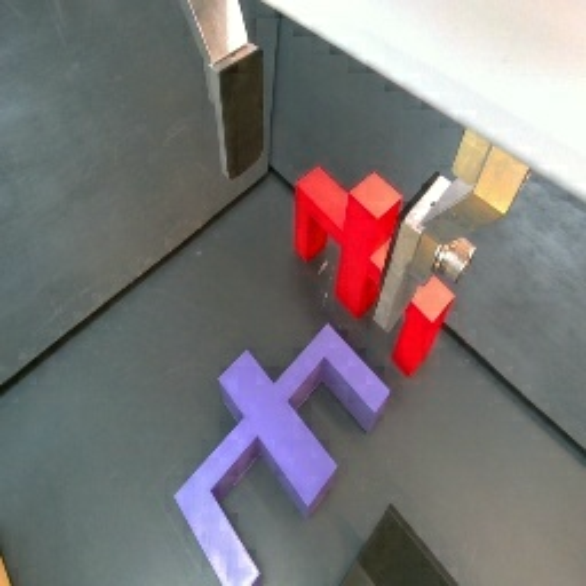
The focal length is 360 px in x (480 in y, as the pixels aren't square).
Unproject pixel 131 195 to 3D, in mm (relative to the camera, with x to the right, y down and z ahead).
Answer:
(-152, -74, 350)

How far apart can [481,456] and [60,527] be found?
12.82 inches

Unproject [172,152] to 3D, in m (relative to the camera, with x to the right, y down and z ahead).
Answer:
(-0.117, -0.111, 0.370)

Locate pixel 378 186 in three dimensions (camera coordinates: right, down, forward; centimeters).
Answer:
(7.3, -6.5, 28.3)

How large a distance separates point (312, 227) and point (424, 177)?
0.376 feet

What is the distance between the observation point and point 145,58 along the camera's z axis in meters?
0.35

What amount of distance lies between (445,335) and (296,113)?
25.0 cm

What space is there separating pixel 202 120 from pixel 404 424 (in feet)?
1.00

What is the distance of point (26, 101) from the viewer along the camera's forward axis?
30.3 cm

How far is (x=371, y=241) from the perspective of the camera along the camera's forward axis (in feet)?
0.93

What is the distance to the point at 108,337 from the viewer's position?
335mm

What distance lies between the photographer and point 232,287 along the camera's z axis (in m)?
0.36

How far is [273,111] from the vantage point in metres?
0.44

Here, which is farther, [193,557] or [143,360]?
[143,360]

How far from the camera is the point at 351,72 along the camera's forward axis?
1.263 feet

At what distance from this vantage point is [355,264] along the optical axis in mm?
312

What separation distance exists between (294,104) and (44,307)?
30.6cm

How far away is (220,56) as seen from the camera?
126 mm

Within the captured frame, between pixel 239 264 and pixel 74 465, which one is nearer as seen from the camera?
pixel 74 465

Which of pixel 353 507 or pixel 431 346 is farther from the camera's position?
pixel 431 346

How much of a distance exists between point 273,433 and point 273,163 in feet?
0.87

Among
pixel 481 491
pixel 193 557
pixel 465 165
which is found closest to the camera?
pixel 465 165

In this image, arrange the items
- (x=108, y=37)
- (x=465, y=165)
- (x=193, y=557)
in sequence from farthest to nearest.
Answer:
(x=108, y=37), (x=193, y=557), (x=465, y=165)
